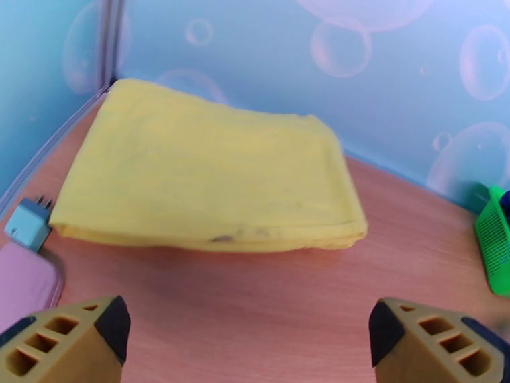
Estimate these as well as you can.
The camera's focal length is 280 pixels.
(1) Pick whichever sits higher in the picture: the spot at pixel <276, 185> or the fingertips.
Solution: In the picture, the spot at pixel <276, 185> appears higher than the fingertips.
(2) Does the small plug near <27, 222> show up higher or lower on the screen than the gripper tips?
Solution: The small plug near <27, 222> is higher in the shot.
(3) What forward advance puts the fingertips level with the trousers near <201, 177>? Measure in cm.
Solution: About 21.4 centimetres.
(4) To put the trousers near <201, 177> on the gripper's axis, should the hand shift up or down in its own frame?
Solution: In the gripper's own frame, pointing straight at the trousers near <201, 177> requires the gripper to move down.
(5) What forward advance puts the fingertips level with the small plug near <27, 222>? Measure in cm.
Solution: About 10.4 centimetres.
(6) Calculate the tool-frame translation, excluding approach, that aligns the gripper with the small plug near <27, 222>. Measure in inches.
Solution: You'd move 8.7 inches to the left and 1.7 inches down.
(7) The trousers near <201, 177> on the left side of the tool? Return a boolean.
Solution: true
